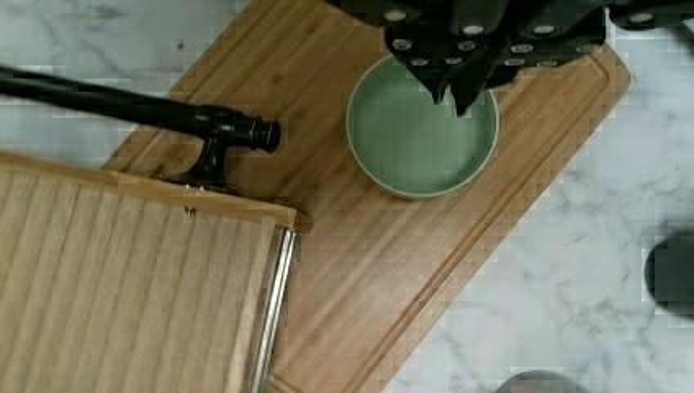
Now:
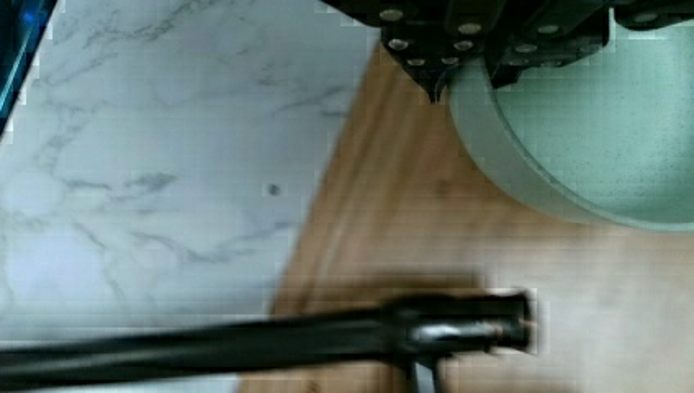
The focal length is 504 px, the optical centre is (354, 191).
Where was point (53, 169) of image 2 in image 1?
out of view
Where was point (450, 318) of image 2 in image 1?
[235, 122]
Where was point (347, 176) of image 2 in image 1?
[226, 51]
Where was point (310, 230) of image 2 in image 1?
[192, 74]
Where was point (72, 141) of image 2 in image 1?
out of view
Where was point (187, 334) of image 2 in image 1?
[95, 86]
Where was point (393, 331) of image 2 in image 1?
[204, 119]
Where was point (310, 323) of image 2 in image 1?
[164, 103]
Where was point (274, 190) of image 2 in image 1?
[181, 47]
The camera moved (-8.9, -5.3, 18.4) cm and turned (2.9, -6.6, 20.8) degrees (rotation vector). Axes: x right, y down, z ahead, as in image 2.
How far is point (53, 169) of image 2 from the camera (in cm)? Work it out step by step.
In image 1: out of view, so can't triangulate
Depth by eye ≈ 34.0 cm
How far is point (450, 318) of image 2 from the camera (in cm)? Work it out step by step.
In image 1: (235, 122)
Lens distortion: small
Without the rotation = (235, 122) rotated by (-2.9, 6.6, -20.8) degrees = (282, 184)
Shift in x = 282 - 450 = -168 px
Pixels from centre = 282 - 354 = -72 px
Depth = (focal length · move right - pixels from centre · move ahead) / shift = (504 · (-8.9) - (-72) · 18.4) / (-168) = (-4485.6 - (-1324.8)) / (-168) = -3160.8 / (-168) = 18.8 cm
